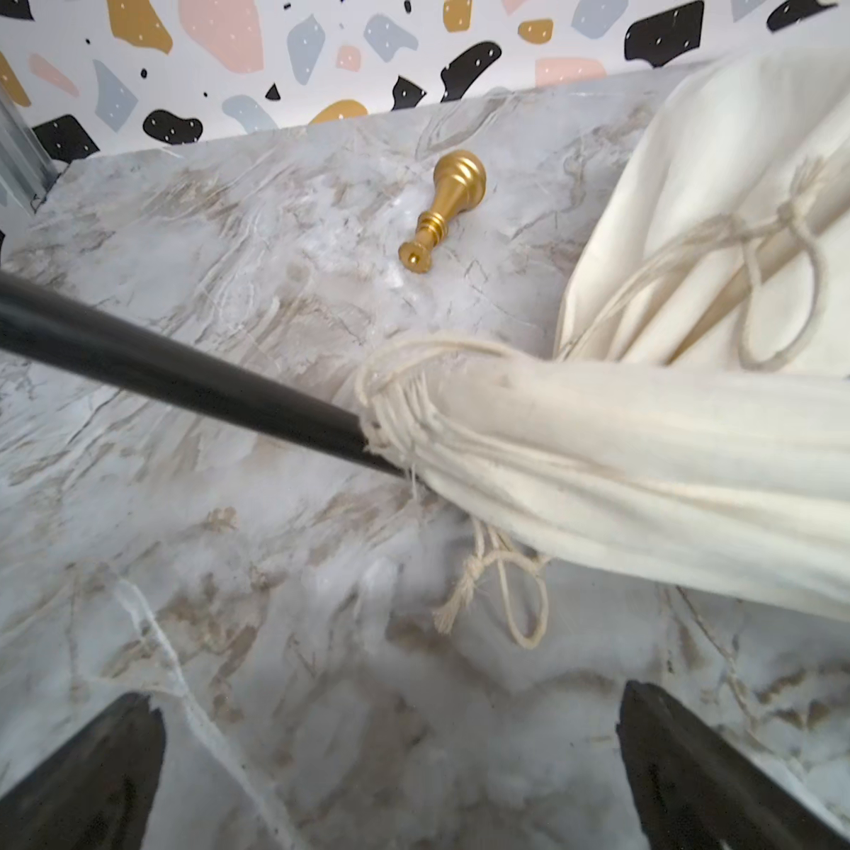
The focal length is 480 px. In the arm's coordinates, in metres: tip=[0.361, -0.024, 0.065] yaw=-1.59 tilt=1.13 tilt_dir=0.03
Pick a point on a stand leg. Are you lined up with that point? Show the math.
Stand leg: pixel (161, 367)
Going straight down, the gripper lands at: (411, 749)
Error right in the image ≈ -0.040 m
Error up in the image ≈ 0.049 m
Image right, in the arm's axes = (cos(yaw), sin(yaw)) = (cos(-1.59), sin(-1.59)) = (-0.019, -1.000)
Image up, in the arm's axes = (-sin(yaw), cos(yaw)) = (1.000, -0.019)
Move = error right · image right + error up · image up = -0.040 · (-0.019, -1.000) + 0.049 · (1.000, -0.019) = (0.050, 0.039) m
Goal = tip + move = (0.361, -0.024) + (0.050, 0.039) = (0.411, 0.015) m
Distance to move = √(0.050² + 0.039²) = 0.063 m
Lined up (within 0.02 m)? 0.063 ≥ 0.02, so no
